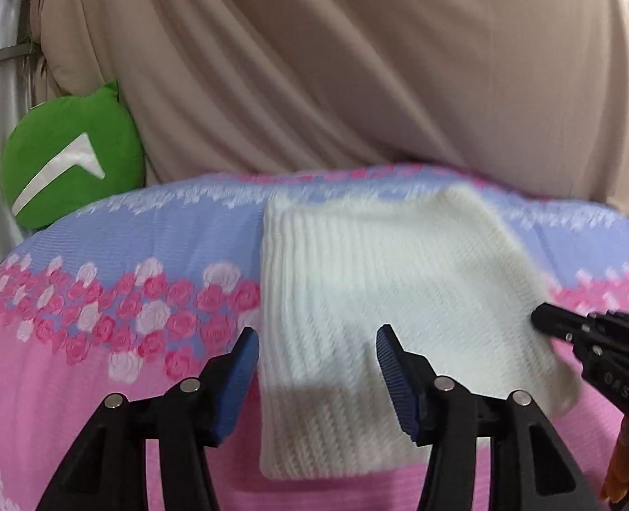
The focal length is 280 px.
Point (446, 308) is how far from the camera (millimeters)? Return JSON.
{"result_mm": 165}
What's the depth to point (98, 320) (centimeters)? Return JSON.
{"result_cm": 21.4}
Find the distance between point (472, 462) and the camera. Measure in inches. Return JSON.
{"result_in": 1.7}
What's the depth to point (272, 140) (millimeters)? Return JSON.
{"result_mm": 456}
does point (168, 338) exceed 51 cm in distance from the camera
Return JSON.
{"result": false}
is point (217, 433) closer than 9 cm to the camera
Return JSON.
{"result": true}
